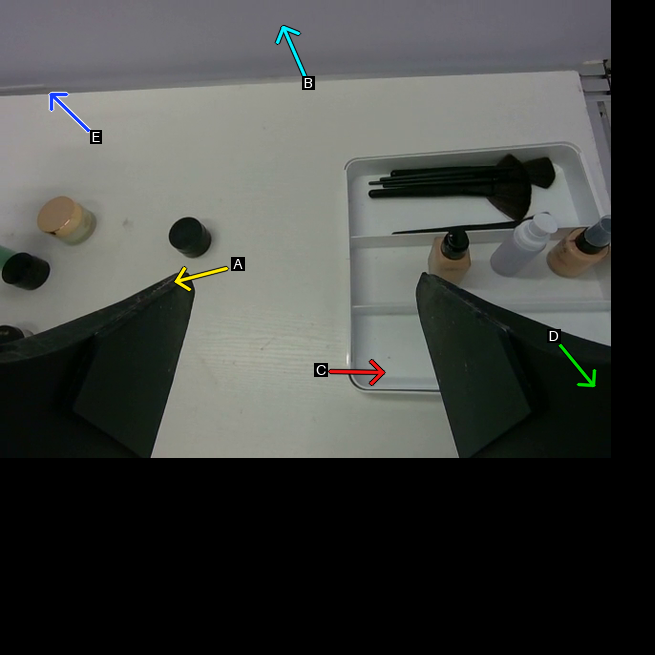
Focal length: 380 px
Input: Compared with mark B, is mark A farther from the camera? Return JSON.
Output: {"answer": false}
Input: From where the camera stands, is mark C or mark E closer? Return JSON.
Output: {"answer": "mark C"}
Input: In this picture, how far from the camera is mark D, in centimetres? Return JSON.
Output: {"answer_cm": 5.6}
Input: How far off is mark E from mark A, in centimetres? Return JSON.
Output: {"answer_cm": 74.4}
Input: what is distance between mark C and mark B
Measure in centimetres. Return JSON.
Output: {"answer_cm": 48.2}
